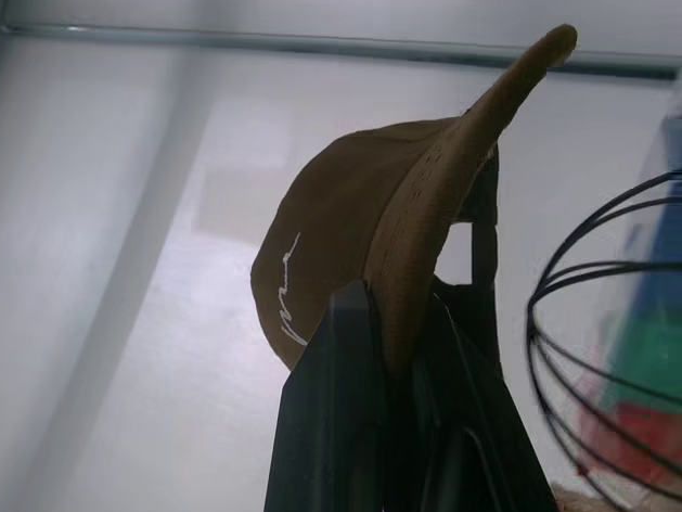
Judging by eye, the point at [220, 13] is 88.2 cm from the camera.
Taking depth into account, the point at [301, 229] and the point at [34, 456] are 101.3 cm apart.
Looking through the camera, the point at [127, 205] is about 88.5 cm away.
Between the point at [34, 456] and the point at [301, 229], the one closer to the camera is the point at [301, 229].
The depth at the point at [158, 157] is 88.0 cm.
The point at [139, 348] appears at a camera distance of 81.1 cm.
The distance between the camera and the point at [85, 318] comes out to 86.6 cm.
